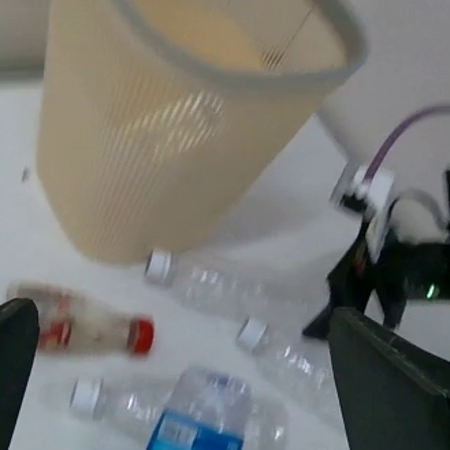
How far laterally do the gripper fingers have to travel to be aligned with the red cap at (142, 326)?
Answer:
left: 5.4cm
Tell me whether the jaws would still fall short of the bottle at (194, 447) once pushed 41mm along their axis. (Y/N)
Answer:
Y
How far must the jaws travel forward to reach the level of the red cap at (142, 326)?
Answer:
19.7cm
